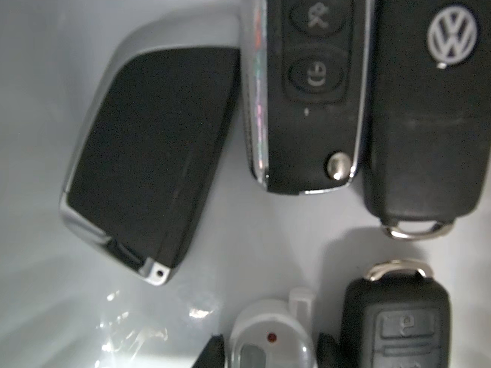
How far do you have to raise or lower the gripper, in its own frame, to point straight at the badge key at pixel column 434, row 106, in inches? 3.1 inches up
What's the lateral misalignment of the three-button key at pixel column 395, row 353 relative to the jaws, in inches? 1.5 inches to the right
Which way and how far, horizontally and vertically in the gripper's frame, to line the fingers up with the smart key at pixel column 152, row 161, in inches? 1.4 inches to the left and 2.6 inches up
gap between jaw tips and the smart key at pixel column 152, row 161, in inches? 3.0 inches
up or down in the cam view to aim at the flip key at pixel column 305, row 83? up
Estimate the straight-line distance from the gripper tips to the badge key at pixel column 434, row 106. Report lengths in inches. 3.5 inches
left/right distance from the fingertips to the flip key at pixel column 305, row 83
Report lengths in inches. 0.3 inches to the right
